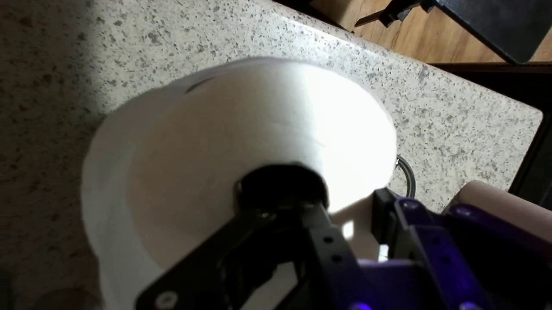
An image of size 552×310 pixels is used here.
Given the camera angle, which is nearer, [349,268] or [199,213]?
[349,268]

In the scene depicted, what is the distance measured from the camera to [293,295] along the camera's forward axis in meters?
0.086

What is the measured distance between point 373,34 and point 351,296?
1.399 meters

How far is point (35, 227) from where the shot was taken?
38.9 cm

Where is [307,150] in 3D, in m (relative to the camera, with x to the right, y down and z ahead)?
(0.012, -0.002, 0.134)

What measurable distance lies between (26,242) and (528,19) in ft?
2.475

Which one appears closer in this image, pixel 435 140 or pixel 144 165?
pixel 144 165

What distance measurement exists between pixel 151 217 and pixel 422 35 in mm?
1502

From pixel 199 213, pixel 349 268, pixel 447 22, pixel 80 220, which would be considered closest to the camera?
pixel 349 268

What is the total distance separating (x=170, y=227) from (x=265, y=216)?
5.1 cm

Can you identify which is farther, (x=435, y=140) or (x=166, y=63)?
(x=435, y=140)

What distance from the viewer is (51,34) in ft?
1.122

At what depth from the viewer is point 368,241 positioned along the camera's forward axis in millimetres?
151

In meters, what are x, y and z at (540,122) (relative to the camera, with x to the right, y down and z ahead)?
(0.425, -0.054, 0.514)

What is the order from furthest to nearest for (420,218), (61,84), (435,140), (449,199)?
1. (449,199)
2. (435,140)
3. (61,84)
4. (420,218)

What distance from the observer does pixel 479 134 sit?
494mm

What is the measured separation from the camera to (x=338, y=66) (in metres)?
0.418

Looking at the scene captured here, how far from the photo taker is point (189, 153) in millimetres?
131

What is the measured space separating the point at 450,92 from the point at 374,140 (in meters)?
0.399

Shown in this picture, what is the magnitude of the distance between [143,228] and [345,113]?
0.331 feet

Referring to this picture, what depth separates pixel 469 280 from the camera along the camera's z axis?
0.080 m

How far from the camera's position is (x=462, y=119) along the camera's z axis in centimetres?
48.1

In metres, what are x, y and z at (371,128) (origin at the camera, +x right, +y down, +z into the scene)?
(0.040, -0.011, 0.134)
